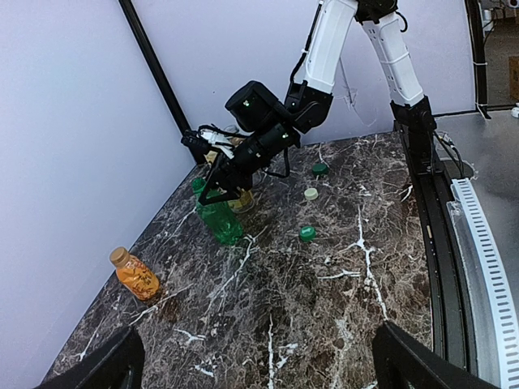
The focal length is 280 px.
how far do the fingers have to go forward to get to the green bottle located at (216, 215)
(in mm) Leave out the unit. 409
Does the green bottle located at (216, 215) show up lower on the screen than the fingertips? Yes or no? no
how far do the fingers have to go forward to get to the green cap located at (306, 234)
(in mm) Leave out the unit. 374
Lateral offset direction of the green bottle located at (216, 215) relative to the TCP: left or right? left
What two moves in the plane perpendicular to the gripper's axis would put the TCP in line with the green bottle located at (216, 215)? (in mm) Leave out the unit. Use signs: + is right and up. [-74, -164]
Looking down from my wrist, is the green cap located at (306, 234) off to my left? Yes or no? no
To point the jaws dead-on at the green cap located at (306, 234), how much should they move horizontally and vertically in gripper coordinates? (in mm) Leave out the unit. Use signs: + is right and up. [96, -186]
